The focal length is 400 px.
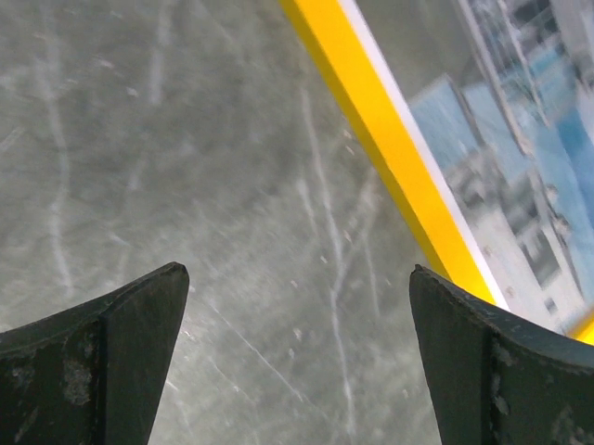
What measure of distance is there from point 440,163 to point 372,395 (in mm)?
165

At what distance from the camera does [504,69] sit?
0.255 m

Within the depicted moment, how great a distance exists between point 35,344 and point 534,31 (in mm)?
312

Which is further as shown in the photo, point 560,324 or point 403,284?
point 560,324

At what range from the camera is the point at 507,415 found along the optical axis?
74 millimetres

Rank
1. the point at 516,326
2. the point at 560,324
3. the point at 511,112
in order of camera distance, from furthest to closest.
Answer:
the point at 560,324 → the point at 511,112 → the point at 516,326

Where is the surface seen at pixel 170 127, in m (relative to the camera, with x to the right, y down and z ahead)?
(-0.063, -0.048, 0.203)

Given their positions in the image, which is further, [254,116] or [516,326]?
[254,116]

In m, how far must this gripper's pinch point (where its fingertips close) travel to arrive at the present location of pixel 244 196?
0.085

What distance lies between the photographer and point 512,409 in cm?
7.2

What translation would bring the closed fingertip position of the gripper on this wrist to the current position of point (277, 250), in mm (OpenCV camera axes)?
(-11, -2, 85)

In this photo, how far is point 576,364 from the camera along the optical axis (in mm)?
59

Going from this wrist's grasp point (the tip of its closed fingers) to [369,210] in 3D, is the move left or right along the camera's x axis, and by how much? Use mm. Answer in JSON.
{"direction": "right", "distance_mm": 46}

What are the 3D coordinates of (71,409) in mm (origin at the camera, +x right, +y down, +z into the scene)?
(-45, 37, 81)

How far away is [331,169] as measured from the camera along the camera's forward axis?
235 millimetres

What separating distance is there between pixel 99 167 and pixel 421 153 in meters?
0.177

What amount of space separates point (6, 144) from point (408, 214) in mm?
214

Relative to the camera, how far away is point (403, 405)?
0.287 metres

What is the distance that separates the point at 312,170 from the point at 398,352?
14.4cm

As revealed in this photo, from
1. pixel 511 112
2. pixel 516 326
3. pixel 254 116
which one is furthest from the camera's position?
pixel 511 112

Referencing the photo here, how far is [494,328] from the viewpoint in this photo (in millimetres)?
84

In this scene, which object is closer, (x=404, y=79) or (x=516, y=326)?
(x=516, y=326)

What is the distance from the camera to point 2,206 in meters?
0.188

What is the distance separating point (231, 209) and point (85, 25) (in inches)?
4.26

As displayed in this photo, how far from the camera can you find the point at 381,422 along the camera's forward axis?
0.284 m

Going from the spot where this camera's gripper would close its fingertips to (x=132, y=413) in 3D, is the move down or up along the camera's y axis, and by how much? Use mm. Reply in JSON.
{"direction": "down", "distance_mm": 33}

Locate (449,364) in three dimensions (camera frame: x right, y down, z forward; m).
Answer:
(0.041, 0.038, 0.104)
